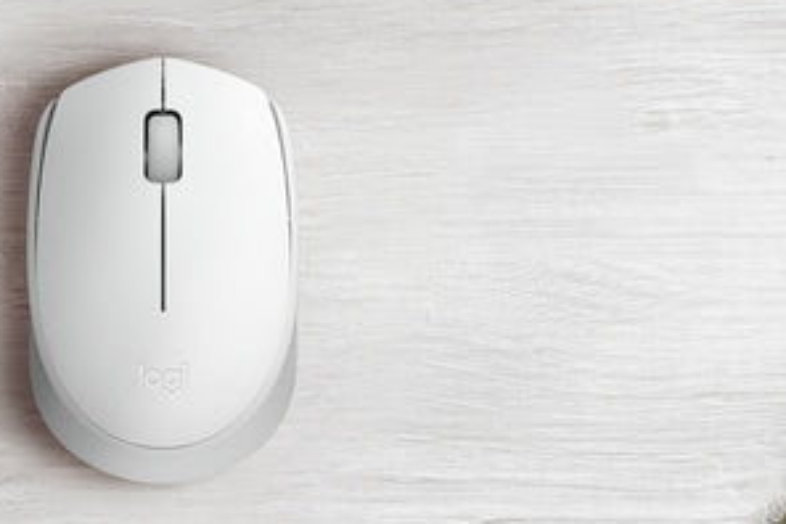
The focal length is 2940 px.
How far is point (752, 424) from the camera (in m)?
0.710
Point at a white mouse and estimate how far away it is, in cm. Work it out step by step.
Position in the image: (160, 268)
Endpoints: (160, 62), (165, 480)
Apparent size = √((165 − 160)² + (480 − 62)²) = 418 px
Real size ≈ 9.6 cm
Depth = focal length × real size ÷ apparent size = 2940 × 9.6 ÷ 418 = 67.5 cm
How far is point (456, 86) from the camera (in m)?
0.708
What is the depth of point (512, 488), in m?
0.710
